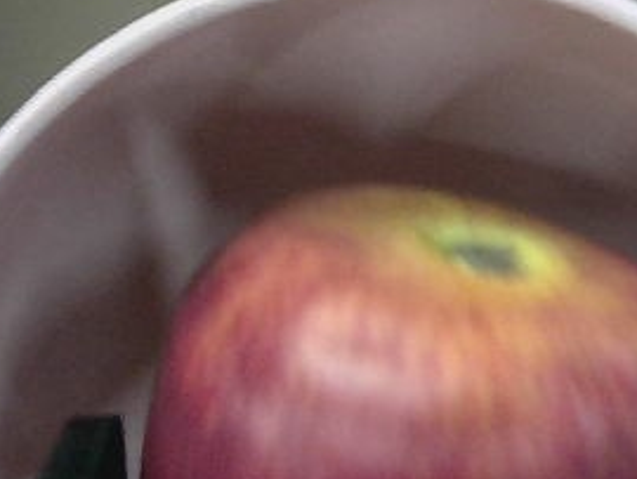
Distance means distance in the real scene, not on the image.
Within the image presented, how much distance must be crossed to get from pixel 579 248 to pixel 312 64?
49 millimetres

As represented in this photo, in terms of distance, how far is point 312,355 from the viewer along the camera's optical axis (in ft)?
0.429

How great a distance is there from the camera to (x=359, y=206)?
0.154 metres

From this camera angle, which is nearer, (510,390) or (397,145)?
(510,390)

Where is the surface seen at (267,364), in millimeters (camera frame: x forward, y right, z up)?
(132, -6, -15)

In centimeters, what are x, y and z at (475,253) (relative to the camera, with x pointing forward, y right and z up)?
(14.3, 2.0, -0.2)

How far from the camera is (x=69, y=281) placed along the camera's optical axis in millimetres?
169

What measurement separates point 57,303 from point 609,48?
9.3cm

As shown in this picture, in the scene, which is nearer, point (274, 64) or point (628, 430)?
point (628, 430)

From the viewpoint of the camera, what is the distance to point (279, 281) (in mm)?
139

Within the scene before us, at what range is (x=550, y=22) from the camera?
6.61 inches

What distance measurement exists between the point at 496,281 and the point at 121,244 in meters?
0.064

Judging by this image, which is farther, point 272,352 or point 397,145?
point 397,145

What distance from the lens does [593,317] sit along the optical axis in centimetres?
13.7

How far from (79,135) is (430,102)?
0.179 feet

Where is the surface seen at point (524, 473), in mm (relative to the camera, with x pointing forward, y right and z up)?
(126, 23, -26)

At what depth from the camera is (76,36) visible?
0.173 metres

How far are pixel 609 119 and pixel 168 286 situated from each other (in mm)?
76

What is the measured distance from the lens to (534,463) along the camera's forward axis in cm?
12.6

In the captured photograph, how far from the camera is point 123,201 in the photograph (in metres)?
0.170
